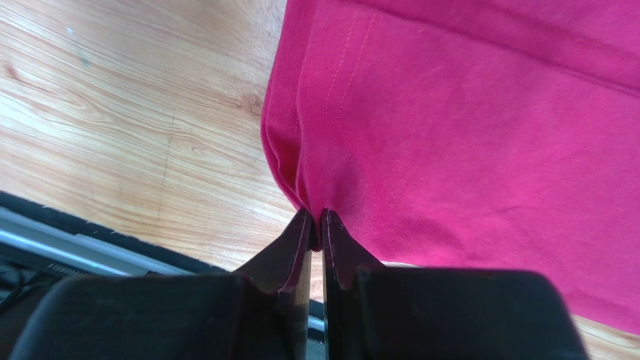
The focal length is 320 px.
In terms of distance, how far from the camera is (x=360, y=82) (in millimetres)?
142

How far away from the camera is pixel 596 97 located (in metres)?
0.129

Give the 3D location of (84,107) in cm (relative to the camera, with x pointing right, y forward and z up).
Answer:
(-12.4, 17.1, 3.8)

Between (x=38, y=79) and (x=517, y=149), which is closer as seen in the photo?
(x=517, y=149)

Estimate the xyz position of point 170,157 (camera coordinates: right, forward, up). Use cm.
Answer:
(-8.1, 17.9, 1.2)

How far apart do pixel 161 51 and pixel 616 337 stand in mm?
301

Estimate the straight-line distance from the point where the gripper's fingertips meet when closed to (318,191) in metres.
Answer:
0.014

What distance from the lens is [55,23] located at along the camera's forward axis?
0.152 metres

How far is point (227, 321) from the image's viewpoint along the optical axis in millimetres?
33

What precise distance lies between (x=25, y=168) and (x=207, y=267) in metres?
0.128

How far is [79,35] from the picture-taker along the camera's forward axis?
0.500 ft

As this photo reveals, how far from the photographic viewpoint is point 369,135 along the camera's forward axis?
15.4 centimetres

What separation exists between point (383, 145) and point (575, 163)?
84 millimetres

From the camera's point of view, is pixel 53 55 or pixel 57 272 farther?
pixel 57 272

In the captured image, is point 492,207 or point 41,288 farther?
point 41,288

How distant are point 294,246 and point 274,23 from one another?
0.097 meters

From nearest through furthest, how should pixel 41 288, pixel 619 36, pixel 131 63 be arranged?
1. pixel 619 36
2. pixel 131 63
3. pixel 41 288

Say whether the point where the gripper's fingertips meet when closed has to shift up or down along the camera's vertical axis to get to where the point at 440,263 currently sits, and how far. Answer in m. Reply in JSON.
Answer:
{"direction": "down", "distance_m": 0.030}

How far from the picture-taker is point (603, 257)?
6.42 inches

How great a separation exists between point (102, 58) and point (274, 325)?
0.540 feet

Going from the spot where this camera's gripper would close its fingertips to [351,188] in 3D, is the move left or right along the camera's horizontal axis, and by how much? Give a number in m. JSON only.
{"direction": "right", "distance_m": 0.019}

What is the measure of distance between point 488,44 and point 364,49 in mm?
49

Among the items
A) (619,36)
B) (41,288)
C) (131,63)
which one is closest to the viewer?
(619,36)

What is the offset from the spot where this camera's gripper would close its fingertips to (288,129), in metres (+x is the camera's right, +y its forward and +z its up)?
(-0.012, 0.005, 0.041)

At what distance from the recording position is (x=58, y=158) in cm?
19.1

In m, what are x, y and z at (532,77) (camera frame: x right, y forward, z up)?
(0.088, 0.130, 0.041)

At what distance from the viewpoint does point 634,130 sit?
132 mm
